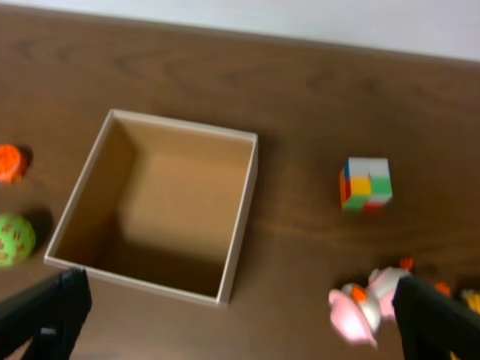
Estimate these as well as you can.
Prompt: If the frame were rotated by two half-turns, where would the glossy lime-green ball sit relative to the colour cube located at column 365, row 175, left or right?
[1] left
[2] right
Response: [1] left

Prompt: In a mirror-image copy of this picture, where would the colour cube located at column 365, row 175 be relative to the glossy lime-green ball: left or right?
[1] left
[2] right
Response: [1] left

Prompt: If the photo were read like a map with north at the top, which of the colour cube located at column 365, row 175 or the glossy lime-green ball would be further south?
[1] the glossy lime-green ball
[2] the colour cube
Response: [1] the glossy lime-green ball

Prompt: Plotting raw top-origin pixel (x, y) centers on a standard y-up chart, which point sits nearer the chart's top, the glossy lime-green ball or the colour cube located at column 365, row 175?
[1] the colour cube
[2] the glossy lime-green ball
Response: [2] the glossy lime-green ball

